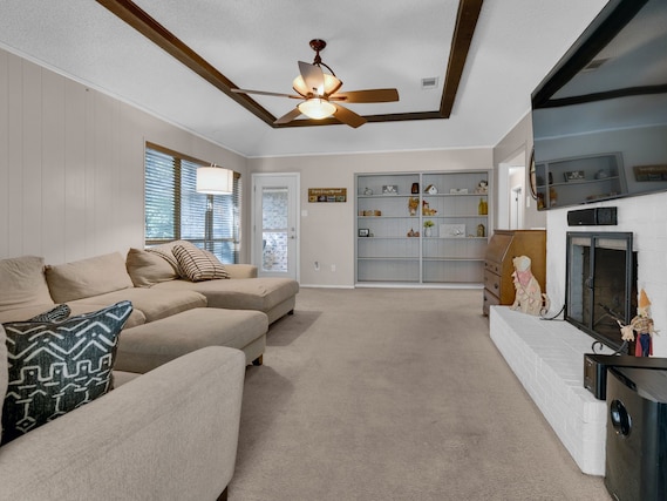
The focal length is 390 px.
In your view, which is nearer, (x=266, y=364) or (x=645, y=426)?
(x=645, y=426)

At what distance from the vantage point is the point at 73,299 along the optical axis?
295 cm

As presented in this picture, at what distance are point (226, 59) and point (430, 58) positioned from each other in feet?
6.31

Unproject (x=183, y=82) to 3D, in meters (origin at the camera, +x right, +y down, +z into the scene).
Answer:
(-1.57, -1.75, 4.05)

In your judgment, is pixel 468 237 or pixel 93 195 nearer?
pixel 93 195

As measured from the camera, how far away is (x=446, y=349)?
3179 mm

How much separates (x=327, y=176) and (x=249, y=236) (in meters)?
1.77

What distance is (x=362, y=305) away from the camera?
5.09 meters

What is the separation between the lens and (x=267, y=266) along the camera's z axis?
23.3ft

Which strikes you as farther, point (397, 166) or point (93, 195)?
point (397, 166)

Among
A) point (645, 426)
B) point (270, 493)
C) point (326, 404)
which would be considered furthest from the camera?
point (326, 404)

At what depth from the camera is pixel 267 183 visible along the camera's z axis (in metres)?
7.03

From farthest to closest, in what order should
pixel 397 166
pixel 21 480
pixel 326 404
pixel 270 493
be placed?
pixel 397 166 > pixel 326 404 > pixel 270 493 > pixel 21 480

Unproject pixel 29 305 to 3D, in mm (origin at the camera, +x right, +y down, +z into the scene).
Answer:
(-2028, 369, 2599)

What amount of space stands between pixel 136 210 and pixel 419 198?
4.47m

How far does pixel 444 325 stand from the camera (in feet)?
13.0

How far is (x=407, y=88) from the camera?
4397 millimetres

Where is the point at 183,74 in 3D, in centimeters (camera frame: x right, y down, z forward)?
(-151, -177, 389)

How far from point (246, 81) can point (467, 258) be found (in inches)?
179

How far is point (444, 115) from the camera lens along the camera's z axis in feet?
17.3

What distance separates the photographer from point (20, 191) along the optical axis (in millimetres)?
3053

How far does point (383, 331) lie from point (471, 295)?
8.80 ft

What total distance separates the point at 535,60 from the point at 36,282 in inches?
174
